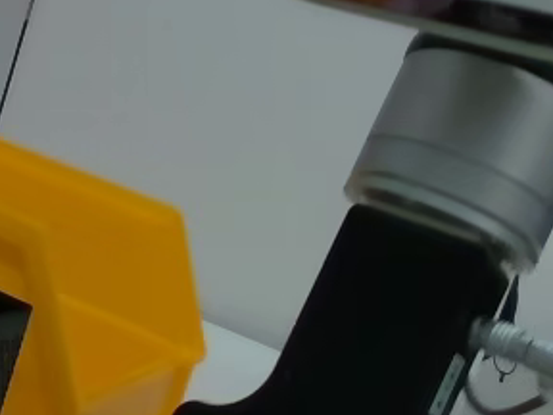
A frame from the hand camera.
(1) depth of pixel (254, 331)
[centimetres]
Solution: 87.4cm
(2) what is distance of pixel (144, 12) to the camera
[centimetres]
Solution: 85.8cm
(3) Need the closer of pixel (171, 235) and pixel (29, 83) to the camera.
Solution: Pixel (171, 235)
(4) From this vantage point, how far off is pixel (62, 252) (centimetres)?
Solution: 56.4cm
